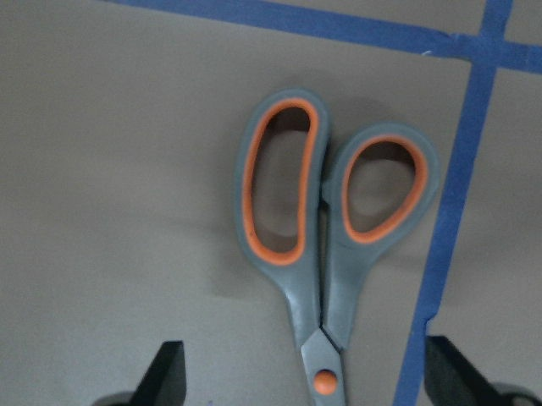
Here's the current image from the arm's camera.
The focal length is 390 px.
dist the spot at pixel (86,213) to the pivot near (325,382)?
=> Just about 12.6 centimeters.
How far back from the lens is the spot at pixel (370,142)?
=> It's about 15.3 centimeters away.
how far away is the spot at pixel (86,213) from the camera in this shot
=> Close to 16.9 centimeters.
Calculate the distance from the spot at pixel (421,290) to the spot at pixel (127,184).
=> They're about 13.2 centimeters apart.
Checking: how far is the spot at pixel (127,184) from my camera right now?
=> About 16.6 centimeters.
